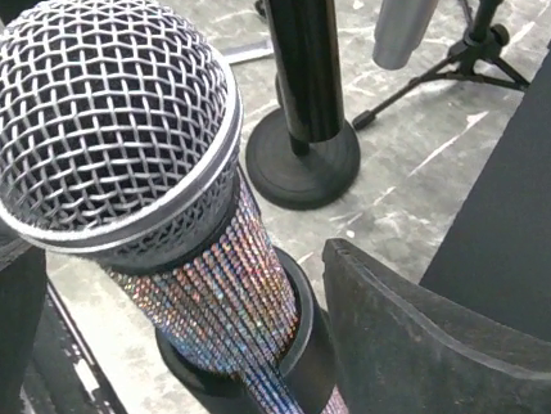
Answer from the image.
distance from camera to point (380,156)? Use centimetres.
It's about 54.5 centimetres away.
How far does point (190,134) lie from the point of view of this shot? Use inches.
Roughly 3.6 inches.
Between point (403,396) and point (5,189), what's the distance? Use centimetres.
7.3 centimetres
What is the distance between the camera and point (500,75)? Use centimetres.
55.8 centimetres.
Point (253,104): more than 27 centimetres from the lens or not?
Yes.
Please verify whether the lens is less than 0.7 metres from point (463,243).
Yes.
